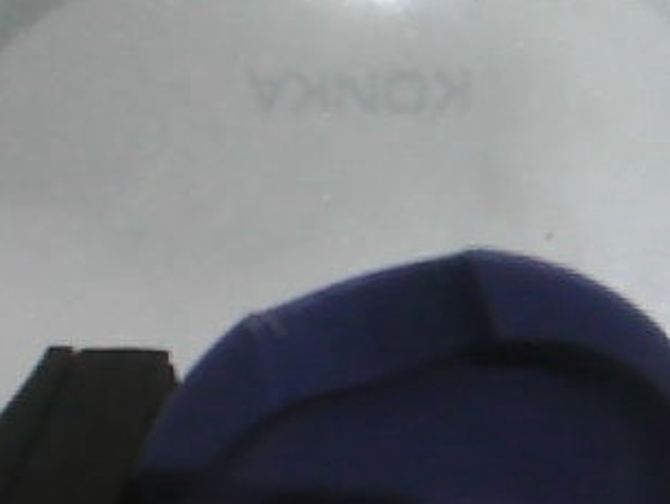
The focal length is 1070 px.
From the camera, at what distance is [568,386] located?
88 mm

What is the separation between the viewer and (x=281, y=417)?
8.8 centimetres

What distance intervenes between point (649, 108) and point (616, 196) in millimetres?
15

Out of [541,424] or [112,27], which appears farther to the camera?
[112,27]

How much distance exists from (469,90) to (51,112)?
0.063 metres

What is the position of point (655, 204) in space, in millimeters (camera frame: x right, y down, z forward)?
(52, -8, 172)

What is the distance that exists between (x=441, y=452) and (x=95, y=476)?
29 mm

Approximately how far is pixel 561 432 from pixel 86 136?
9.8cm

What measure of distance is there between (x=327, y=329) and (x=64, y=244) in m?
0.087

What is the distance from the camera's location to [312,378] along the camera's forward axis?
8.7 cm

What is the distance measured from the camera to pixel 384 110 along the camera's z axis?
0.547 feet

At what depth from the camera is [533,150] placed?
0.555 ft

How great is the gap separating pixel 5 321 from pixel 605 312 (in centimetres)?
10.5

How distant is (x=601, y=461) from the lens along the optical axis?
90 mm

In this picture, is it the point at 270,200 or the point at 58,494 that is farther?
the point at 270,200

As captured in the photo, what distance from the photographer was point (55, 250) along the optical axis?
0.165 meters

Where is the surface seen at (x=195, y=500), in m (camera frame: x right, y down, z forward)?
(-0.011, 0.020, 0.089)

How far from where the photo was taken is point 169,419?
91mm

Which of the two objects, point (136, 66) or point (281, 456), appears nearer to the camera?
point (281, 456)

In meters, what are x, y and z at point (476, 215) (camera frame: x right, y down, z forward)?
(0.023, -0.006, 0.171)

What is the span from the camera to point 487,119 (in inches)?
6.60
